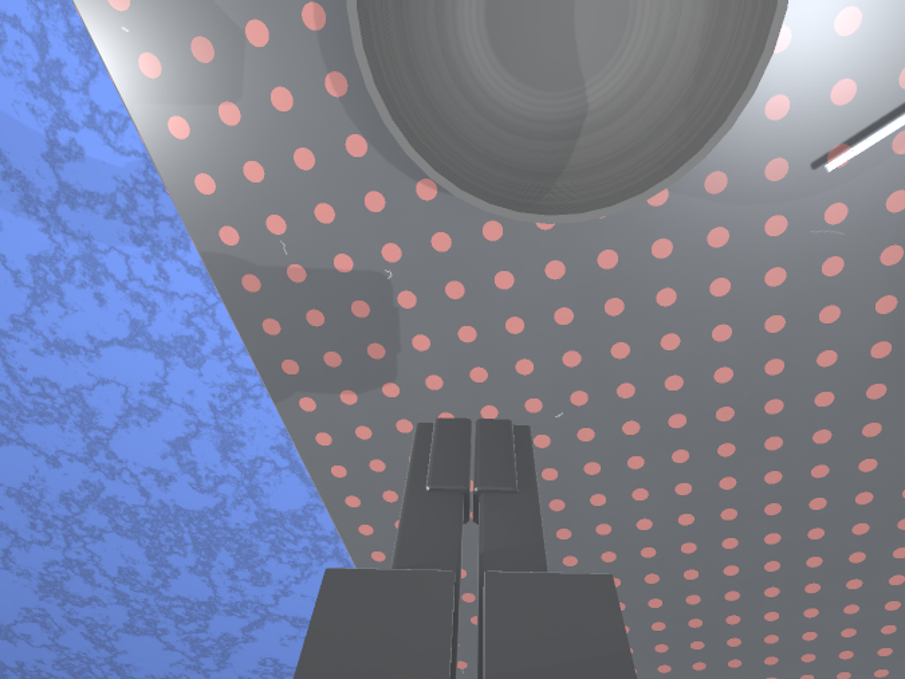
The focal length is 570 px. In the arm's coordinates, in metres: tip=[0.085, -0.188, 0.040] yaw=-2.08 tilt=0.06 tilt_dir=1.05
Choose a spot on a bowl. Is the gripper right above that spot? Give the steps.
Bowl: at (561, 93)
Spot straight below the gripper: (494, 271)
Gap right in the picture ~ 0.023 m
Gap up in the picture ~ 0.075 m
Picture right, in the arm's axes = (cos(yaw), sin(yaw)) = (cos(-2.08), sin(-2.08)) = (-0.487, -0.873)
Picture up, in the arm's axes = (-sin(yaw), cos(yaw)) = (0.873, -0.487)
Move = gap right * picture right + gap up * picture up = 0.023 * (-0.487, -0.873) + 0.075 * (0.873, -0.487) = (0.054, -0.057) m
Target = tip + move = (0.085, -0.188) + (0.054, -0.057) = (0.139, -0.245) m
Length of the move = sqrt(0.054**2 + (-0.057)**2) = 0.079 m
Lined up (within 0.02 m)? 0.079 >= 0.02, so no
